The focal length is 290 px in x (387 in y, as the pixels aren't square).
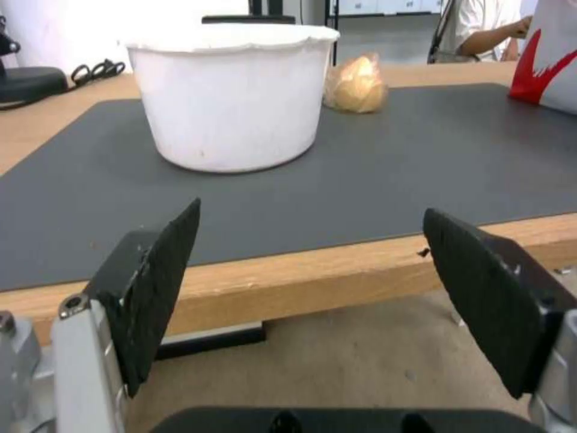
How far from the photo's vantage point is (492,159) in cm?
33.0

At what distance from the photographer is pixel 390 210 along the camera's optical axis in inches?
10.02

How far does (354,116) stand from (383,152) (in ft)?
0.368

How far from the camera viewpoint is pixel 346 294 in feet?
0.706

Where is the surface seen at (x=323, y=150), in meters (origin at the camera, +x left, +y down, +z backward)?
(-0.042, -0.059, -0.347)

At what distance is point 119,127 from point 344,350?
0.956 m

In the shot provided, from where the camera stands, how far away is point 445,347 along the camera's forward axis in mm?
1112

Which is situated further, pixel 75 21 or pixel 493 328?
pixel 75 21

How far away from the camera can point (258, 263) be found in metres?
0.210

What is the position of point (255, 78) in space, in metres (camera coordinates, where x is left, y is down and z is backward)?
(0.029, -0.091, -0.254)

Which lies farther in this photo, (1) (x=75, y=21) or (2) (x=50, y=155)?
(1) (x=75, y=21)

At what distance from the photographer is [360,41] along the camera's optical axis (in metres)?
2.861

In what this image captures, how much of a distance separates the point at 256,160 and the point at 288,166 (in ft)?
0.119

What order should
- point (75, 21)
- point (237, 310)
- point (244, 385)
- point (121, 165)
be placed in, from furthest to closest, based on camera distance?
1. point (244, 385)
2. point (75, 21)
3. point (121, 165)
4. point (237, 310)

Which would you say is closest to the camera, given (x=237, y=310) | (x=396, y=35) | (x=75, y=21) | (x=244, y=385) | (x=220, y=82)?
(x=237, y=310)

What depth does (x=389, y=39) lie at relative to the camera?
2.907m

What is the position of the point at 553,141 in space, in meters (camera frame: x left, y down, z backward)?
(-0.345, -0.073, -0.374)

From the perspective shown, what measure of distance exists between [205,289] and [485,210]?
0.241 metres

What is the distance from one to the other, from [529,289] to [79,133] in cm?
46.8

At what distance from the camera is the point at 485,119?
1.429 feet

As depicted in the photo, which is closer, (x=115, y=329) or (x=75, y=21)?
(x=115, y=329)

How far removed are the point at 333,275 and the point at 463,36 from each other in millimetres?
2143

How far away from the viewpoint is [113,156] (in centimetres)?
33.1
